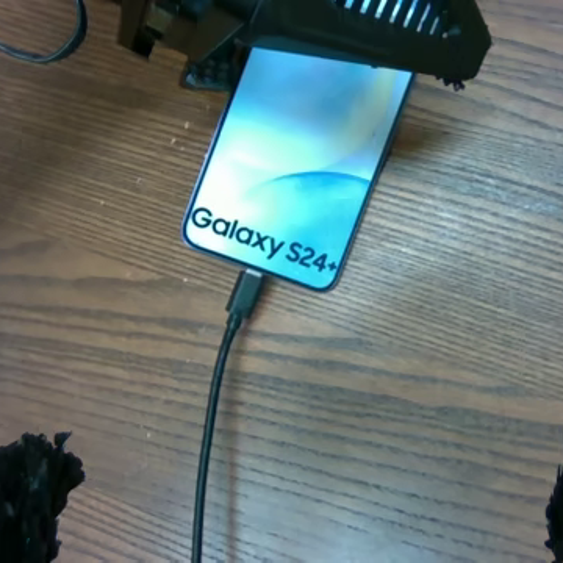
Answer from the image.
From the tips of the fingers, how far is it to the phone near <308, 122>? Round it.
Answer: 7 inches
